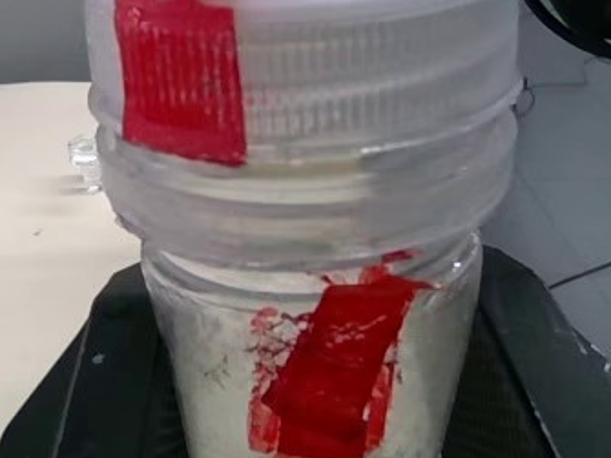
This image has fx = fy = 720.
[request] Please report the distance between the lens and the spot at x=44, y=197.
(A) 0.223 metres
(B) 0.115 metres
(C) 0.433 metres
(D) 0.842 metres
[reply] C
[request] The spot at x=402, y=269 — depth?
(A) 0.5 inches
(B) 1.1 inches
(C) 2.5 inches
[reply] C
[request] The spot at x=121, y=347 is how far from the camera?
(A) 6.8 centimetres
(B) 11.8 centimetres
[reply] A
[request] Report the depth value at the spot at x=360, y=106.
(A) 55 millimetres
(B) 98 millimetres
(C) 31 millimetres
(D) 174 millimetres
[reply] A
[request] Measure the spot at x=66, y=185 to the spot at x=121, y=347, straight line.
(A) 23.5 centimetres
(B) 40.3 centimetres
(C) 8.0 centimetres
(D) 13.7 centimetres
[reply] B
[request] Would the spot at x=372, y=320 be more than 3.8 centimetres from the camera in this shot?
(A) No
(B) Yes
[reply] B
